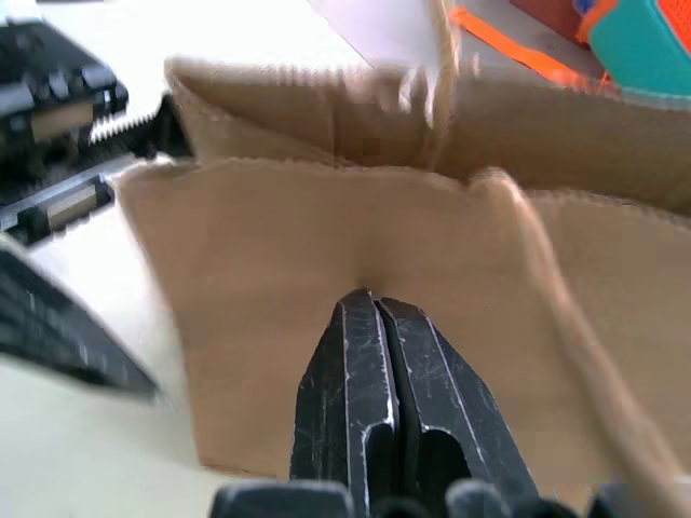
1. How distant is pixel (442, 375) from pixel (28, 86)?
A) 56.1 cm
B) 12.8 cm
C) 26.8 cm
B
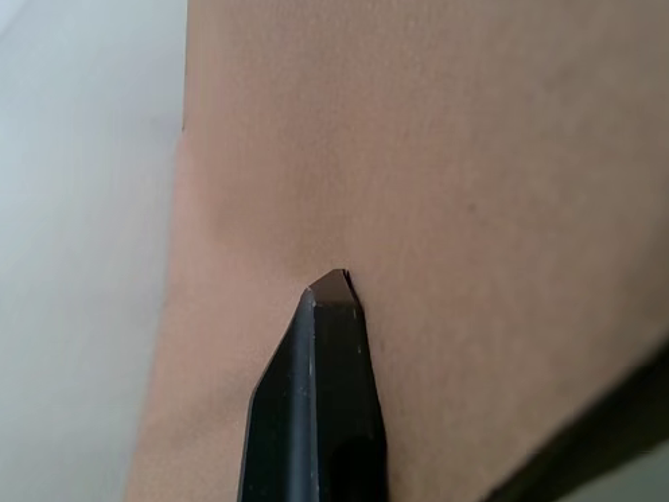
2. How distant is pixel (539, 245) from pixel (35, 408)?
A) 17.8 cm
B) 3.9 cm
C) 1.9 cm
D) 8.4 cm
A
